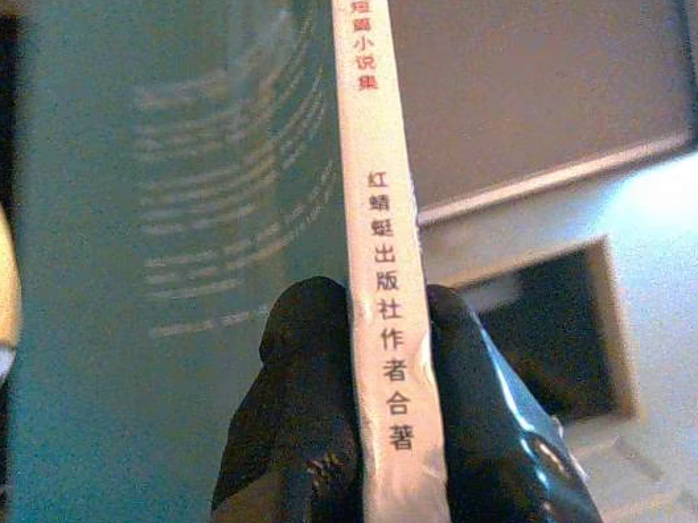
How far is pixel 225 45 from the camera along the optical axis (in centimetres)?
16.7

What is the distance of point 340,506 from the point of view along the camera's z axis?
0.185 feet

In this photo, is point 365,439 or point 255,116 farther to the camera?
point 255,116

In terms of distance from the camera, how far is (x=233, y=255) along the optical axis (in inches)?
5.75

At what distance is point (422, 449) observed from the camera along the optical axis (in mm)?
61

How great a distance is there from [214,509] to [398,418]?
0.023 m

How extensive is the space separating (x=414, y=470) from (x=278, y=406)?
0.67 inches

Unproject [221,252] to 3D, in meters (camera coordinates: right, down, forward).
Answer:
(-0.035, -0.002, 0.148)

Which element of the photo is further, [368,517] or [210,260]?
[210,260]

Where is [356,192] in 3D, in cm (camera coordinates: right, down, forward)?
(0.1, -0.9, 7.4)

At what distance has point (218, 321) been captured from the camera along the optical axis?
0.462ft

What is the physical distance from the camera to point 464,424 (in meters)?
0.060

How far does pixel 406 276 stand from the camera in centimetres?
6.8

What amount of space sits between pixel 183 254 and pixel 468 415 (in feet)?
0.360

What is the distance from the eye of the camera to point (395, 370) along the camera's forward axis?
0.210 feet

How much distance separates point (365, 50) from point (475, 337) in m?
0.045

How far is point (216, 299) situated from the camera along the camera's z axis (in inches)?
5.64

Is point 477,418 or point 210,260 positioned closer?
point 477,418

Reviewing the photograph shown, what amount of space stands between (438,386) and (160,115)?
0.138 metres

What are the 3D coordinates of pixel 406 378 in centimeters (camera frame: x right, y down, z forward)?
(0.7, 1.4, 6.4)
